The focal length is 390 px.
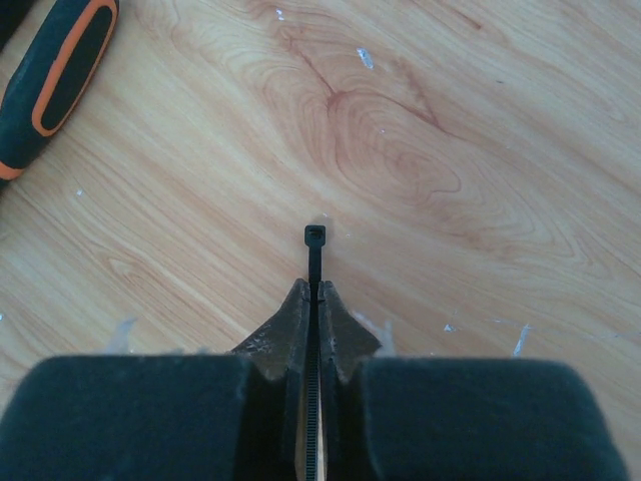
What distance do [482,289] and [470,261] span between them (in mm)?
12

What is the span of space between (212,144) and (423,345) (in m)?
0.116

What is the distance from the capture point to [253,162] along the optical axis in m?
0.159

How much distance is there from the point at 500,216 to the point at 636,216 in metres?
0.053

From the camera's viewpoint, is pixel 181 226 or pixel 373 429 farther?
pixel 181 226

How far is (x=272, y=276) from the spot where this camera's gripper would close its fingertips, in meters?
0.014

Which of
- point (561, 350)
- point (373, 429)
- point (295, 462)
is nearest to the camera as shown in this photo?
point (373, 429)

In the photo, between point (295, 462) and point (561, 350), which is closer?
point (295, 462)

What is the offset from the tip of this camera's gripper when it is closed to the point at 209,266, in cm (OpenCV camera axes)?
(-3.7, -0.8, 0.8)

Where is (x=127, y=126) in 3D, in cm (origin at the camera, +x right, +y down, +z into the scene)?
(-8.0, -4.7, 16.2)

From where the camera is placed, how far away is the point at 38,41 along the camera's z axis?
5.56 inches

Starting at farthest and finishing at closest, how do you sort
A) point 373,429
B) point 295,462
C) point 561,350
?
point 561,350 > point 295,462 > point 373,429

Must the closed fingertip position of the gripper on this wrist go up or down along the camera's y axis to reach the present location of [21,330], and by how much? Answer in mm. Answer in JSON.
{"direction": "down", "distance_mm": 18}

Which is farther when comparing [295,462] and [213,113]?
[213,113]

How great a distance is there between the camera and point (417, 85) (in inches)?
6.20

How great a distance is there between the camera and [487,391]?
0.032m

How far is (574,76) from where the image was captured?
15.5 cm

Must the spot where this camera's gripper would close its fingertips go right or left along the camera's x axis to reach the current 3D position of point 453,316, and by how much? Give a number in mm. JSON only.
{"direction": "right", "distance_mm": 59}

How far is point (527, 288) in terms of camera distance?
151mm

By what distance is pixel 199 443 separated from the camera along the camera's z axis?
1.18 inches

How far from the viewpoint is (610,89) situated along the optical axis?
0.154 m

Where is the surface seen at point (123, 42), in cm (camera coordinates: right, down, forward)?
(-8.3, -8.3, 16.4)

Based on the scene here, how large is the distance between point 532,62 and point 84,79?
0.182m

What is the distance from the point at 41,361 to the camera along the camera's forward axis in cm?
15.8

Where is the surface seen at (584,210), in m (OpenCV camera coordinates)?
(0.105, -0.011, 0.151)

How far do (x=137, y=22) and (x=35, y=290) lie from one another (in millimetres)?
120

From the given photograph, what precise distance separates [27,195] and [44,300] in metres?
0.044
